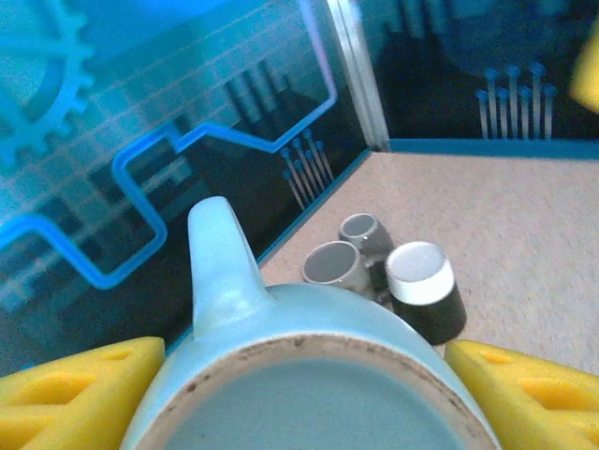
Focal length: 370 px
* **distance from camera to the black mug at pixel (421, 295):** 39.4 centimetres
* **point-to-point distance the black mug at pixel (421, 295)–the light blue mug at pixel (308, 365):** 37.2 centimetres
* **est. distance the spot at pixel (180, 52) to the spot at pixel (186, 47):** 1.4 centimetres
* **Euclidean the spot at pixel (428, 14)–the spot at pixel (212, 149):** 46.1 centimetres
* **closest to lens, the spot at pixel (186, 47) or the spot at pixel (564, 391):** the spot at pixel (564, 391)
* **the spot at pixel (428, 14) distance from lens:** 65.8 centimetres
